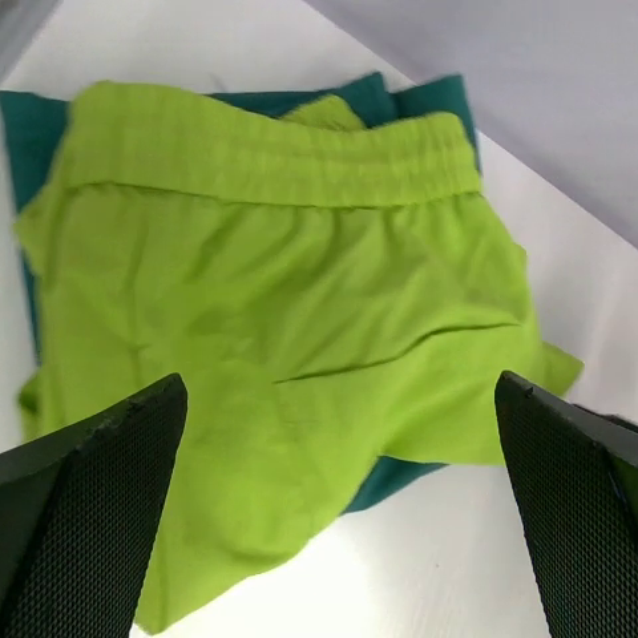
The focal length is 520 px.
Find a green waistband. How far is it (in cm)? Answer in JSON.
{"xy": [146, 136], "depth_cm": 23.5}
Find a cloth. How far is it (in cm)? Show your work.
Location: (327, 279)
Edge pixels: (150, 87), (352, 497)
Apparent size = √((352 − 150)² + (497 − 87)²) = 457 px
Actual size ≈ 22.9 cm
Depth = focal length × actual size / apparent size = 520 × 22.9 / 457 = 26.1 cm
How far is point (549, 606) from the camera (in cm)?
11.0
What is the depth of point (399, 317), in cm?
26.6
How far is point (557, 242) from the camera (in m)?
0.447
